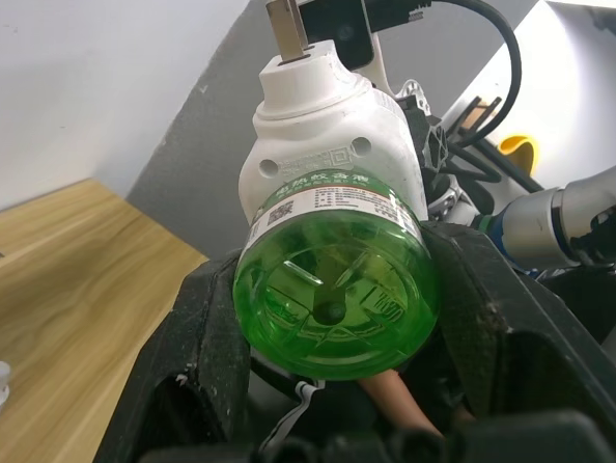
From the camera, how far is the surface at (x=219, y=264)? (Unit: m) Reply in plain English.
Somewhere near 0.094 m.
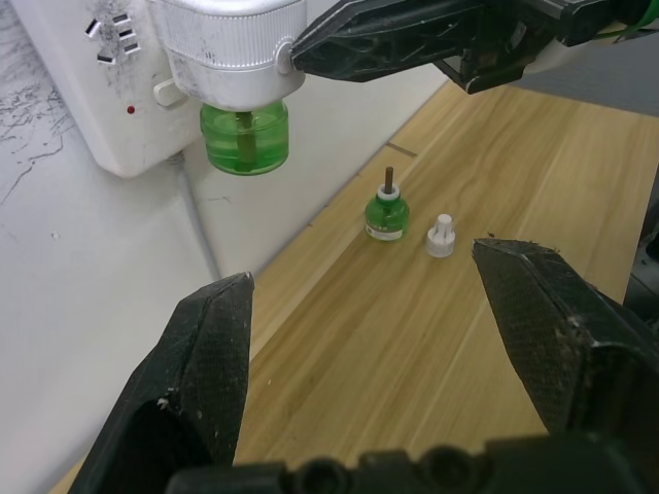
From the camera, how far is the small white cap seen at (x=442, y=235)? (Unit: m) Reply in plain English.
Somewhere near 0.408 m.
